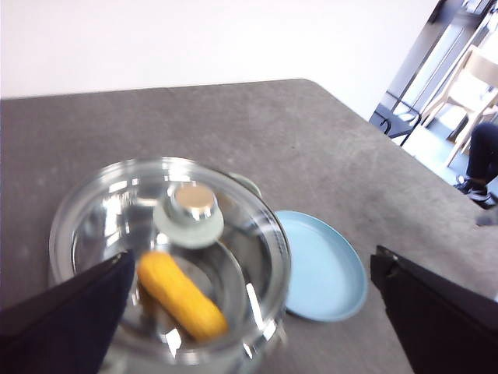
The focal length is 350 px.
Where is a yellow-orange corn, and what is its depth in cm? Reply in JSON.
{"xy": [180, 294], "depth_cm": 37.9}
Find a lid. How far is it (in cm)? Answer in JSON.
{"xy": [234, 233], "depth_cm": 46.6}
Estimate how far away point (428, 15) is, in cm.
138.3
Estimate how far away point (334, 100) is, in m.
1.113
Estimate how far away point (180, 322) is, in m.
0.377
